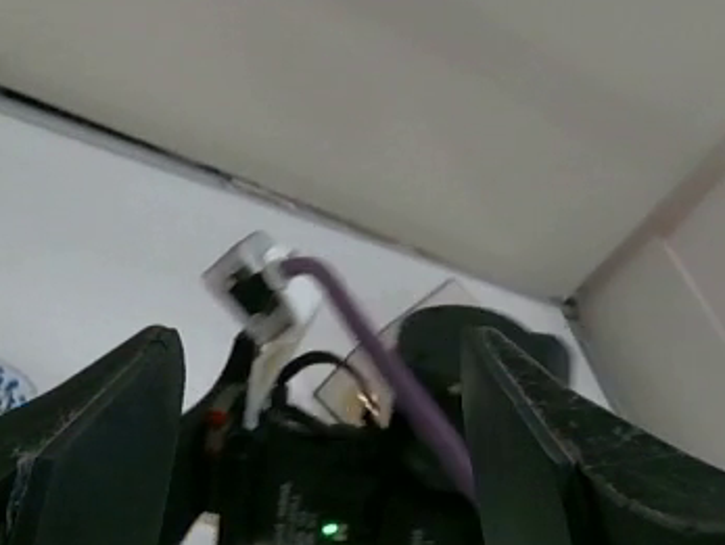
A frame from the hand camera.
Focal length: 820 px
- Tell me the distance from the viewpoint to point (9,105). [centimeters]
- 73.4 centimeters
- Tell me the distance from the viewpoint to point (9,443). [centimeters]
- 9.0 centimeters
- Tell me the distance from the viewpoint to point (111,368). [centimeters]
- 11.9 centimeters
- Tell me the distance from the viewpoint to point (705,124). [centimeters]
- 100.9 centimeters
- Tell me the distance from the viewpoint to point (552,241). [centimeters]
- 109.2 centimeters
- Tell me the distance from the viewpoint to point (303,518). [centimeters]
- 34.2 centimeters
